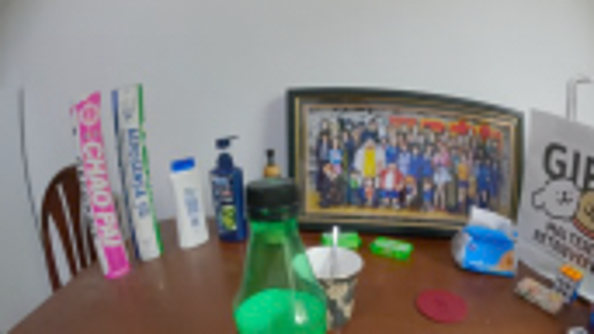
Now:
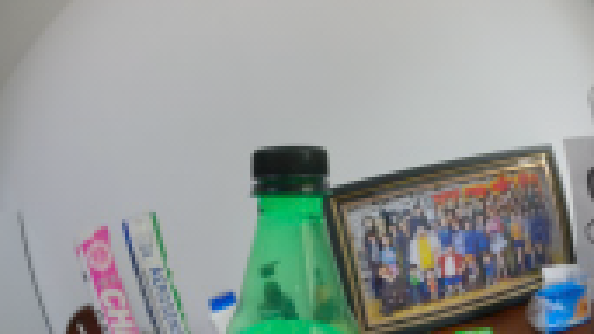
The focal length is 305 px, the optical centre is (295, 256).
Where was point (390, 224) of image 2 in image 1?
[344, 130]
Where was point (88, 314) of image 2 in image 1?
[69, 174]
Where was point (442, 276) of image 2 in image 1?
[380, 187]
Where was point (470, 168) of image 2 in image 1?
[435, 105]
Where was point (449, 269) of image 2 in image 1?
[388, 183]
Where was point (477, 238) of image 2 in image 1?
[422, 164]
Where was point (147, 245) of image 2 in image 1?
[130, 109]
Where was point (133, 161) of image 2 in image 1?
[135, 43]
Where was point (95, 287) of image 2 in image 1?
[80, 139]
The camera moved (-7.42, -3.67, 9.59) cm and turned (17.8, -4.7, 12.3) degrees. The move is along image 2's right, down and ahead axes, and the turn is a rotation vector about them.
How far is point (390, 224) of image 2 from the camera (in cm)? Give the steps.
Same point in image 1: (344, 130)
Lens distortion: too large to triangulate
Depth ≈ 63.2 cm
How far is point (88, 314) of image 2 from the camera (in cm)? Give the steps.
Same point in image 1: (69, 174)
Lens distortion: too large to triangulate
Depth ≈ 77.5 cm
